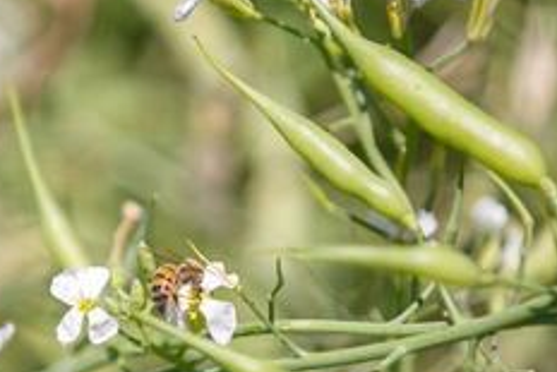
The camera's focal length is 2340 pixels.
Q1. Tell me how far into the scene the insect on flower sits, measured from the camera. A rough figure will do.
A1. approximately 47 cm

